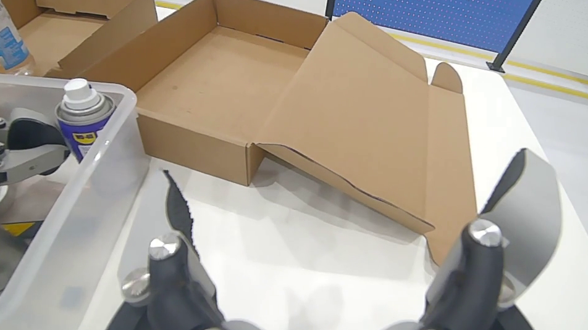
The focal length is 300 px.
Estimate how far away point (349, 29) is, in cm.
48.6
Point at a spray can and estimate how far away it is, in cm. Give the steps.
Location: (85, 111)
Edge pixels: (58, 105), (99, 131)
Span in pixels = sqrt((99 - 58)^2 + (131 - 105)^2) = 49 px
Real span: about 3.6 cm
Distance = focal length * real span / span in pixels = 300 * 3.6 / 49 = 22.0 cm
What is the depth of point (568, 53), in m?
2.193
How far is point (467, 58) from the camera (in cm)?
231.5
